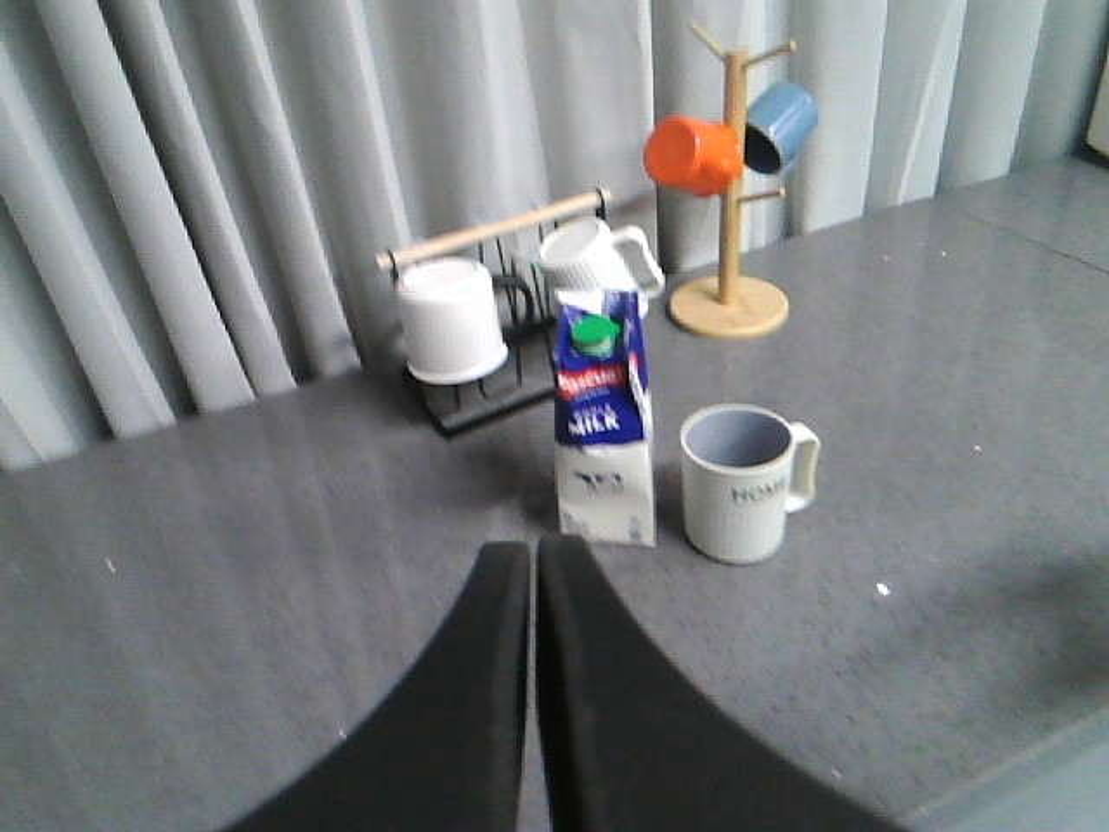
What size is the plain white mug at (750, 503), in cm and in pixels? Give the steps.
Physical size ≈ 12.2 cm
Opposite edges: (750, 404), (750, 562)
Size in pixels = 562 - 404 = 158 px
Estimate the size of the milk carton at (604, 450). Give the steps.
Physical size ≈ 20.6 cm
Opposite edges: (599, 290), (607, 541)
Size in pixels = √((607 - 599)² + (541 - 290)²) = 251 px
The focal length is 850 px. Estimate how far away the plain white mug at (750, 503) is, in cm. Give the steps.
Depth = focal length × physical size / size in pixels = 850 × 12.2 / 158 = 65.6 cm
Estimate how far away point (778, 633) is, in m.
0.604
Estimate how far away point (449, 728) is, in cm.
7.1
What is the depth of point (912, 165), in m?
1.117
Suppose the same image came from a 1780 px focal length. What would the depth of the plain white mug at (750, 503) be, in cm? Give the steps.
Depth = focal length × physical size / size in pixels = 1780 × 12.2 / 158 = 137.4 cm
